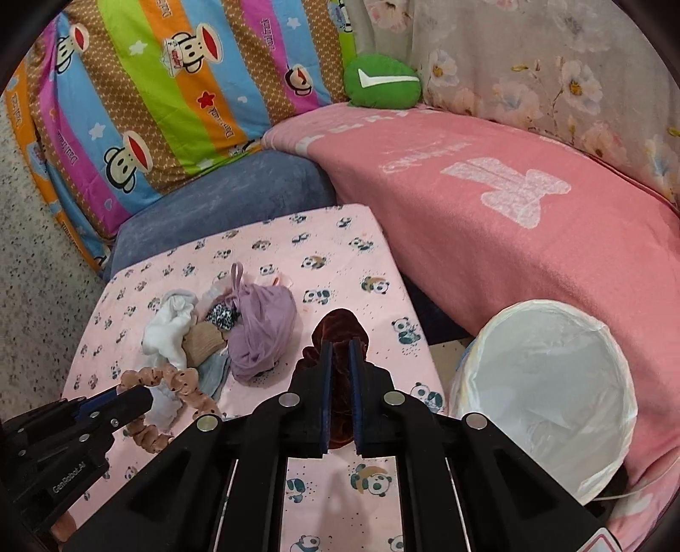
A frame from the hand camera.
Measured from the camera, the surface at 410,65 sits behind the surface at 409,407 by 78.5 centimeters.
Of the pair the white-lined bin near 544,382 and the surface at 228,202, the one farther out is the surface at 228,202.
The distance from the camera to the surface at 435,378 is 23.7 centimeters.
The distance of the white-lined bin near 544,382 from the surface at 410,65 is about 128.9 centimeters.
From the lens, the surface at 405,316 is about 29.4 centimeters away.
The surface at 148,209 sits 74.8 centimeters from the camera.
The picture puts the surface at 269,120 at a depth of 88.4 centimeters.
